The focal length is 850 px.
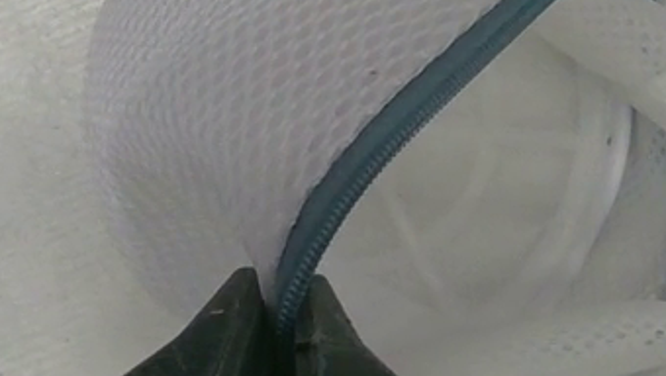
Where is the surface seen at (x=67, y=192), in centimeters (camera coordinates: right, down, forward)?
(-8.0, 0.1, 25.3)

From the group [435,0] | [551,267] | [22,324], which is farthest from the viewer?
[551,267]

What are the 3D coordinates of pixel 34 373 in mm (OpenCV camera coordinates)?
(-93, 58, 261)

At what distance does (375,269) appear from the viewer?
0.895 ft

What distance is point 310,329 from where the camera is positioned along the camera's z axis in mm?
111

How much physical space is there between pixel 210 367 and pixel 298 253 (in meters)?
0.03

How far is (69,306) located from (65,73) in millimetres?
71

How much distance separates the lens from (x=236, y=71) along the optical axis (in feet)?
0.48

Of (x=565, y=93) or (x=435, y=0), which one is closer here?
(x=435, y=0)

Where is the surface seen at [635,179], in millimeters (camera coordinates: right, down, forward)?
(95, -3, 269)

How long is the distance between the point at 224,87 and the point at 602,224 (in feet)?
0.56

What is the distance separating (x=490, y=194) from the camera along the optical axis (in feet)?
0.90

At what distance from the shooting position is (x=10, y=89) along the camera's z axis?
0.805 feet

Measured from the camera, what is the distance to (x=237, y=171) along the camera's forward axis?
0.14 meters

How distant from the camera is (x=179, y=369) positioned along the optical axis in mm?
96

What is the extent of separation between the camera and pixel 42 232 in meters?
0.25

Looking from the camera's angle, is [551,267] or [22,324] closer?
[22,324]

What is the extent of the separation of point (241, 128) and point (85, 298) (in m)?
0.14

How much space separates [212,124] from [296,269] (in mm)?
36

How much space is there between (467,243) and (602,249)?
43 mm

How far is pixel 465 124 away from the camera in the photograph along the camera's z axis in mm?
270

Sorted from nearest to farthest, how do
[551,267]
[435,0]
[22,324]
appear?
[435,0], [22,324], [551,267]

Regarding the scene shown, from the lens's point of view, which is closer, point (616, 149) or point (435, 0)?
point (435, 0)
